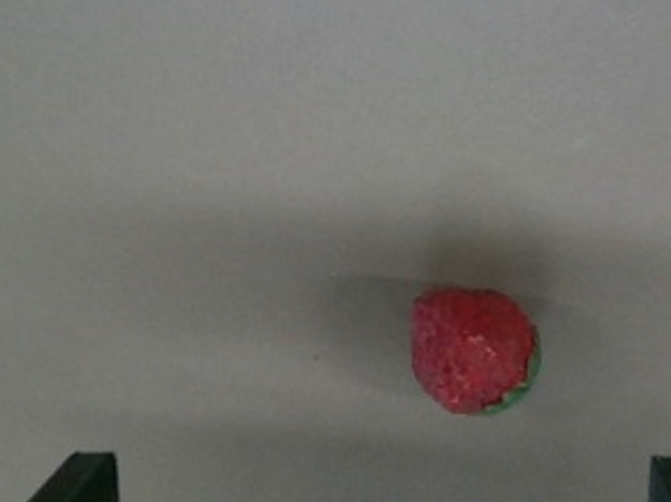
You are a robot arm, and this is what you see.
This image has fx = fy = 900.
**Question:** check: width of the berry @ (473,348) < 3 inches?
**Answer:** Yes

